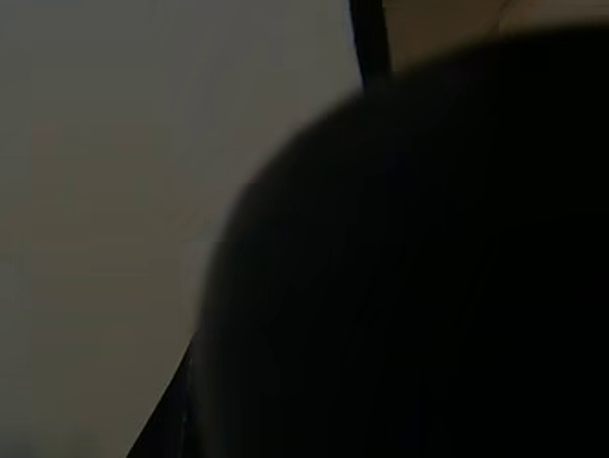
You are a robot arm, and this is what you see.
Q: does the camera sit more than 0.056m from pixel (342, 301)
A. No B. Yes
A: B
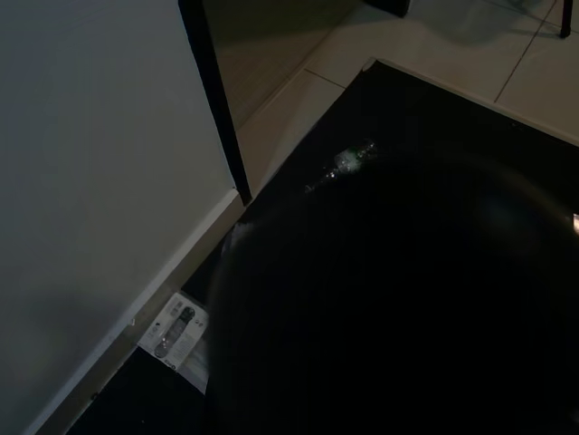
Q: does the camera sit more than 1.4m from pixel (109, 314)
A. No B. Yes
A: A
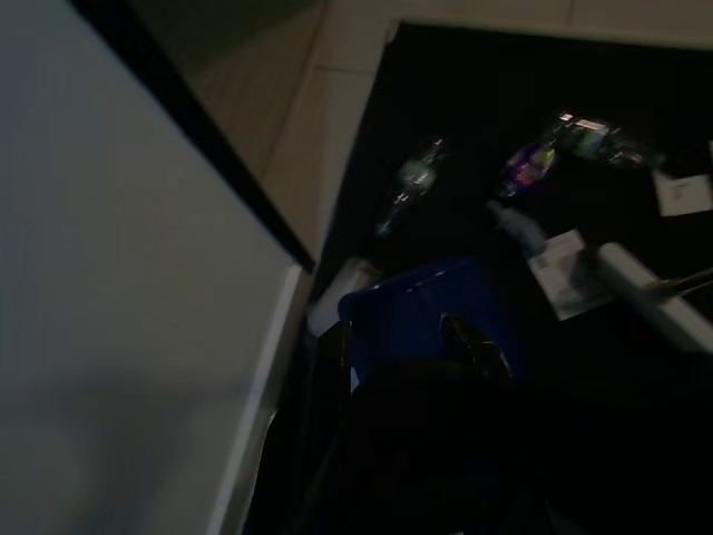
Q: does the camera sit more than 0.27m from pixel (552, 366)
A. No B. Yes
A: B
